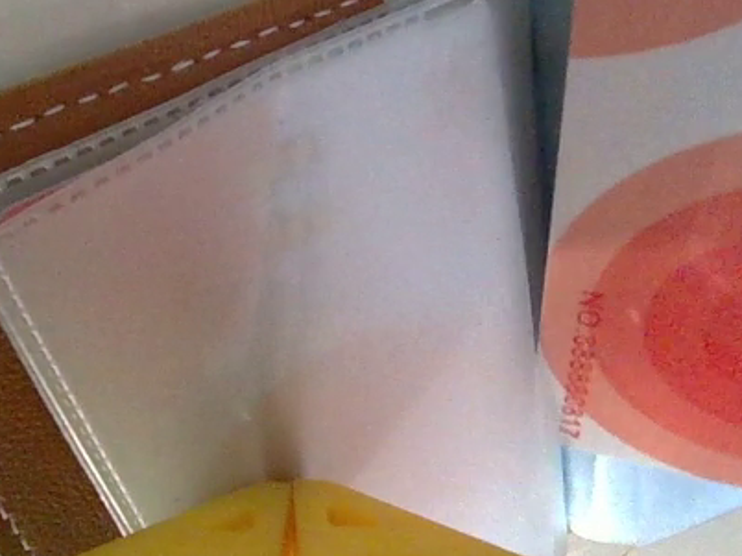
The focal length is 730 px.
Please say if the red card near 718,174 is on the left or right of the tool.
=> right
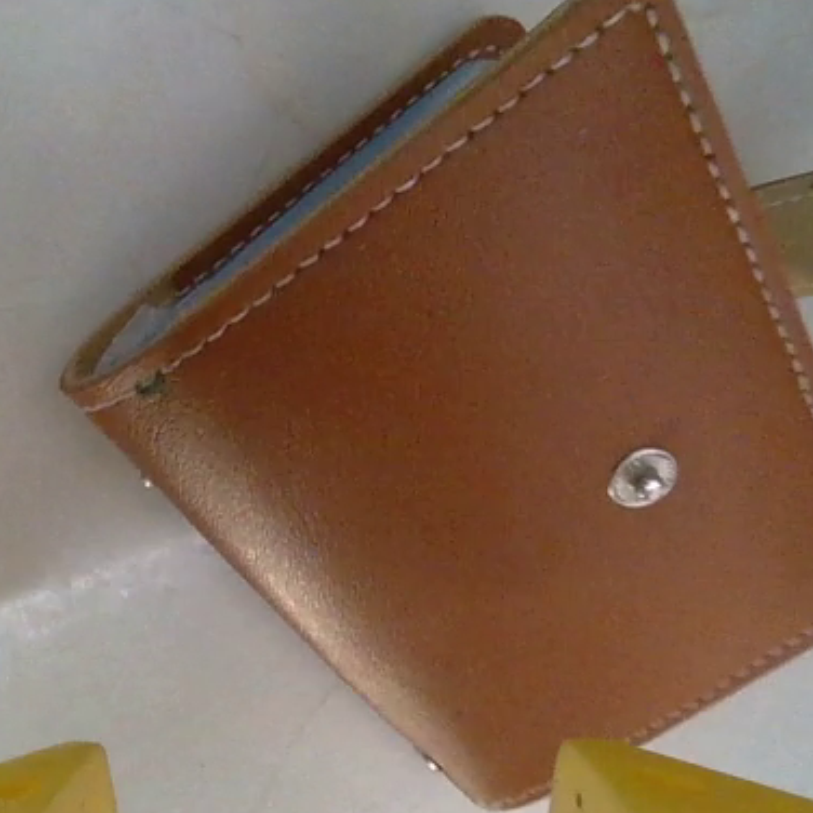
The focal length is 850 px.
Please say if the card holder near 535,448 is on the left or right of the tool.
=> right
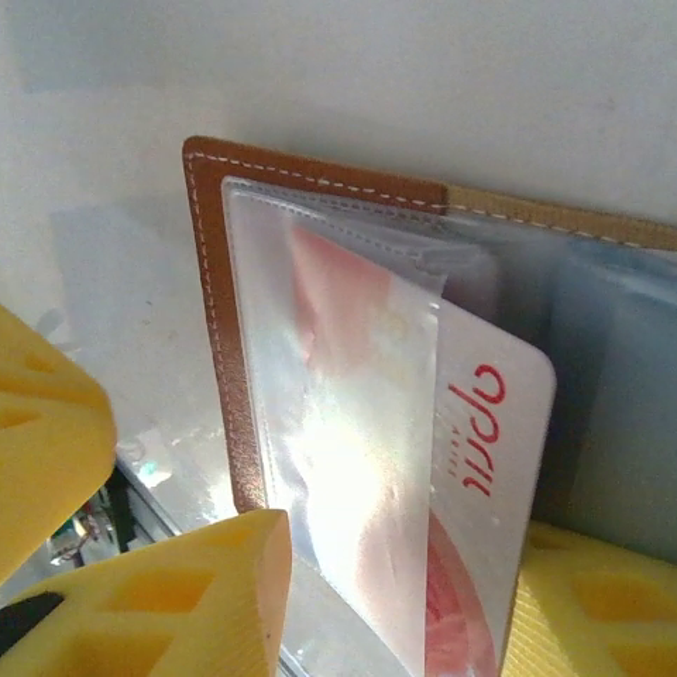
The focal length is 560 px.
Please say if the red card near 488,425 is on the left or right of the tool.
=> right
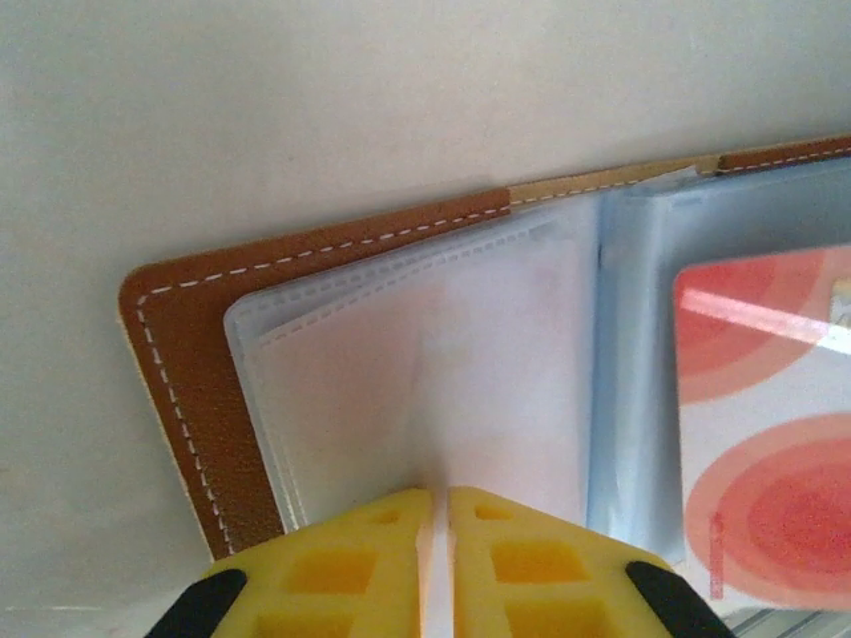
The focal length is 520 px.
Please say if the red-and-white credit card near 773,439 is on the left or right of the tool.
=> right
